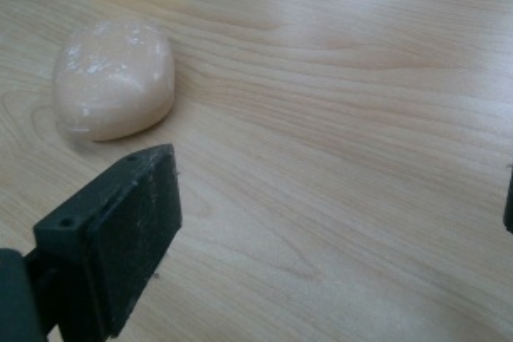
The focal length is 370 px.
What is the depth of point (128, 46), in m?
0.178
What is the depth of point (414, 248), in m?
0.126
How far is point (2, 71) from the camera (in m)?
0.220
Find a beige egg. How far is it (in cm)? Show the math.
Location: (114, 76)
Edges: (54, 79), (173, 79)
Apparent span = 173 − 54 = 119 px
True span ≈ 5.4 cm
Distance = focal length × true span ÷ apparent span = 370 × 5.4 ÷ 119 = 16.8 cm
